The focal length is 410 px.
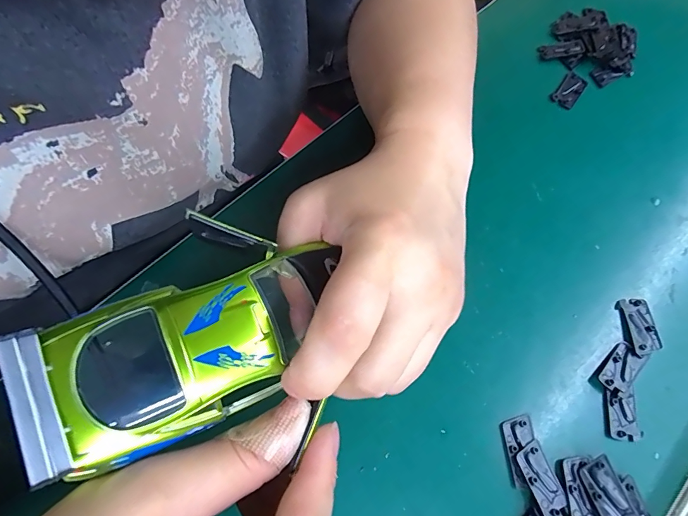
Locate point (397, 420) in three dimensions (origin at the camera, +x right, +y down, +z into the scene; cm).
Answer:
(3.0, 8.8, 21.8)

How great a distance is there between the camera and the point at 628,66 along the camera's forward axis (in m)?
0.312

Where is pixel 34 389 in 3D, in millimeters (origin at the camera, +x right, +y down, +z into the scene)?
(-87, 37, 119)

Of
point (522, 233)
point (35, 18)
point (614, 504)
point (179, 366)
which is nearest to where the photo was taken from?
point (179, 366)

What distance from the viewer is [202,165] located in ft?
0.786

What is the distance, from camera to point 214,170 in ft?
0.816

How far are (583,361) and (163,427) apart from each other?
219 mm

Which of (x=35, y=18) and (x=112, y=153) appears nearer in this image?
(x=35, y=18)

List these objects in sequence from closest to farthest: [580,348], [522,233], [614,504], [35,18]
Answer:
[35,18]
[614,504]
[580,348]
[522,233]

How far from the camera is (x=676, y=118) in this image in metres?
0.306

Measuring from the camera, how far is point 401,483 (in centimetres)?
20.6

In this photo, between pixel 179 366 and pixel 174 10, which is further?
pixel 174 10

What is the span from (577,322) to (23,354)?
26.1cm

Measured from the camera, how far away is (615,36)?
31.7 cm

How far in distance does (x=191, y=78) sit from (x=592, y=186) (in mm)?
262

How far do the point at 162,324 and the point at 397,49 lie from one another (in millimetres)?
190

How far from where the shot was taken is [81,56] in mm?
178

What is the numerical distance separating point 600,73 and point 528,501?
0.310 metres

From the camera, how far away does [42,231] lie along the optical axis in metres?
0.205

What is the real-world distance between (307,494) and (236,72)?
20.3cm

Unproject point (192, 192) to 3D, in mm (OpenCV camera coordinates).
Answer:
(-90, -39, 250)

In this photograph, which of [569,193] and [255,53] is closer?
[255,53]

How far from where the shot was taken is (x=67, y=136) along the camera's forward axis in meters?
0.195
